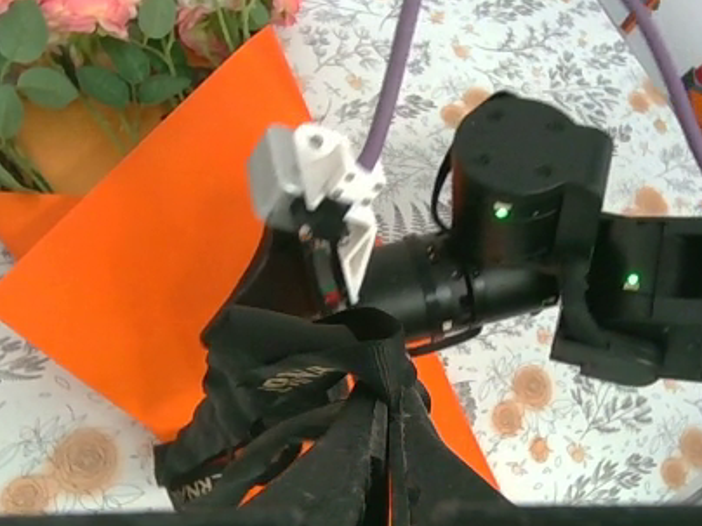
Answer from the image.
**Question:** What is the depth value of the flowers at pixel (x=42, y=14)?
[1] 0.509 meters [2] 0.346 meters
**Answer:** 1

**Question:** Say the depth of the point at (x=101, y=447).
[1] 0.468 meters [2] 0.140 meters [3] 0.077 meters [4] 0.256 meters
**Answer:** 1

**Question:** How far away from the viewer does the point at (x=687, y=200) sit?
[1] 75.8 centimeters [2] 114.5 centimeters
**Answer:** 1

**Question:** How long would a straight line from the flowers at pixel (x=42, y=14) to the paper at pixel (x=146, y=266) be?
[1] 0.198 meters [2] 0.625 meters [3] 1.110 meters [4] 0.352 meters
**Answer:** 1

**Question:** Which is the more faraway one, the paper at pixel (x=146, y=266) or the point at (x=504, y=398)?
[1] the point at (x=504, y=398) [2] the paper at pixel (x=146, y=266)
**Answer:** 1

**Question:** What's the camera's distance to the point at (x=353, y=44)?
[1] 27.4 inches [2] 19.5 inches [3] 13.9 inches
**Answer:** 1

